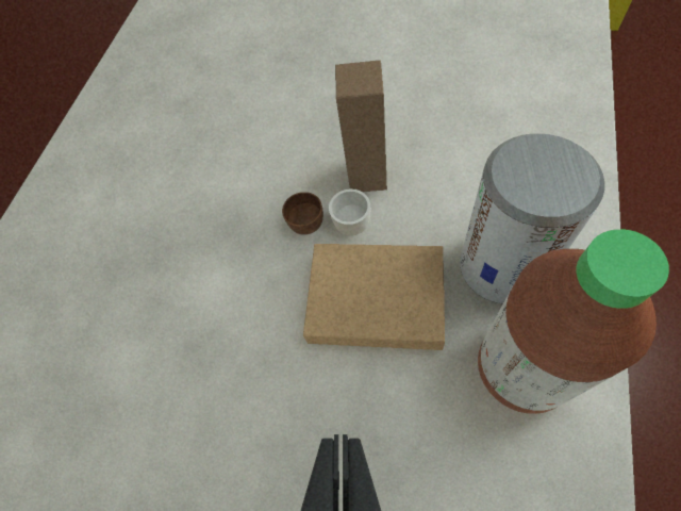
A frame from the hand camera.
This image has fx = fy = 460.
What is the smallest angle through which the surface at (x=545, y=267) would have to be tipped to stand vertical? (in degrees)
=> approx. 31 degrees
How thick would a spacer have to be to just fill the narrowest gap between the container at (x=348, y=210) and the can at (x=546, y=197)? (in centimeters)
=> approx. 8.0 cm
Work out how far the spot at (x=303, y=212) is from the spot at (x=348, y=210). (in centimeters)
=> approx. 4.0 cm
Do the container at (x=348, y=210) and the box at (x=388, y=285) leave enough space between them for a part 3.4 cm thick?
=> no
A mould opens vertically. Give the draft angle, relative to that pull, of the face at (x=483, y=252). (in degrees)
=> approx. 0 degrees
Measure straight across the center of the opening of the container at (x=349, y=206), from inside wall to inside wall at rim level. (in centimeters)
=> approx. 3.0 cm
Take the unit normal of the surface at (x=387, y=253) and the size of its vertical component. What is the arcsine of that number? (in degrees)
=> approx. 90 degrees
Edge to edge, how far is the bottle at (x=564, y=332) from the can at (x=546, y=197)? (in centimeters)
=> approx. 1.3 cm
